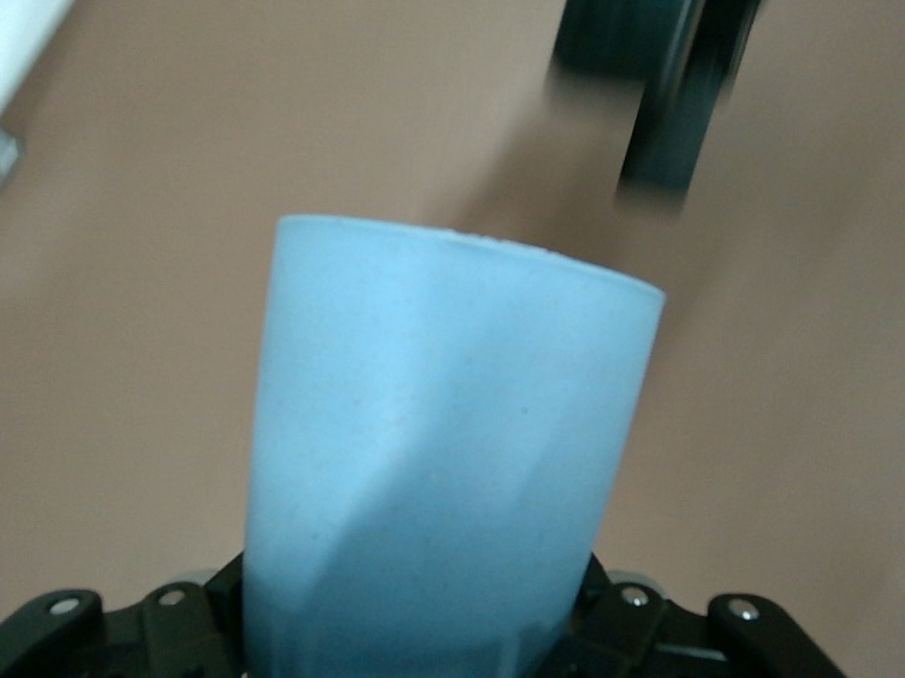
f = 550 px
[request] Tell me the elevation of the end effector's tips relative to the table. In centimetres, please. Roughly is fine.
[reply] around 29 cm
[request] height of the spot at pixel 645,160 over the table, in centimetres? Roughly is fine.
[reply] around 22 cm
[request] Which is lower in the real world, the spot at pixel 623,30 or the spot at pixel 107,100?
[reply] the spot at pixel 107,100
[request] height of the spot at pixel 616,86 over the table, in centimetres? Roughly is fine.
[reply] around 24 cm
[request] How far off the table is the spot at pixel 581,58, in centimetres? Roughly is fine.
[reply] around 24 cm
